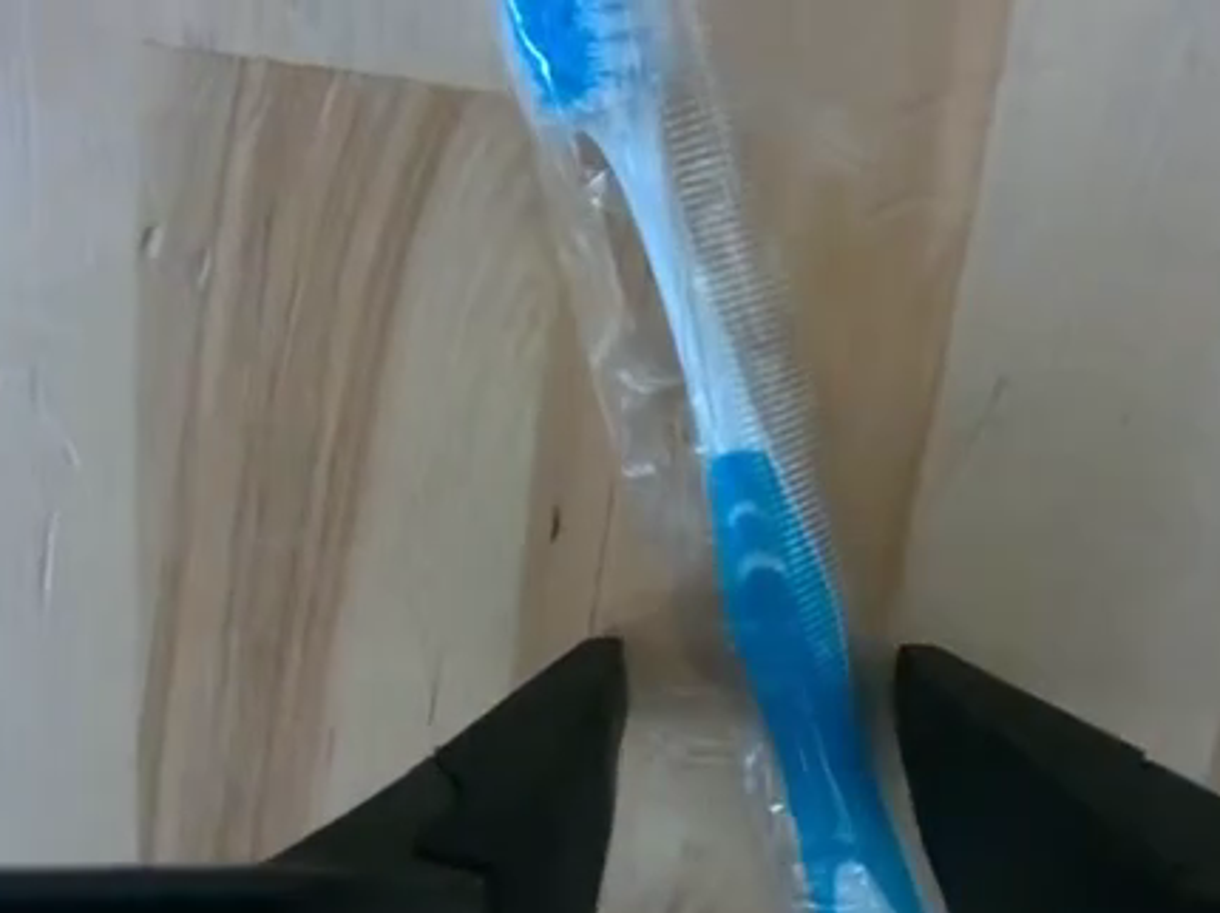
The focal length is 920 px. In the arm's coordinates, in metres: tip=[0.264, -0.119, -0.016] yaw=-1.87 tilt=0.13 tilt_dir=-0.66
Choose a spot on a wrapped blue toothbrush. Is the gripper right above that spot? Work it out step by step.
Wrapped blue toothbrush: at (736, 511)
Where the gripper would land: (760, 680)
Offset right in the image ≈ -0.004 m
Offset up in the image ≈ 0.023 m
Image right, in the arm's axes = (cos(yaw), sin(yaw)) = (cos(-1.87), sin(-1.87)) = (-0.295, -0.956)
Image up, in the arm's axes = (-sin(yaw), cos(yaw)) = (0.956, -0.295)
Move = offset right × image right + offset up × image up = -0.004 × (-0.295, -0.956) + 0.023 × (0.956, -0.295) = (0.023, -0.003) m
Goal = tip + move = (0.264, -0.119) + (0.023, -0.003) = (0.287, -0.122) m
Distance to move = √(0.023² + (-0.003)²) = 0.023 m
Lined up (within 0.02 m)? 0.023 ≥ 0.02, so no
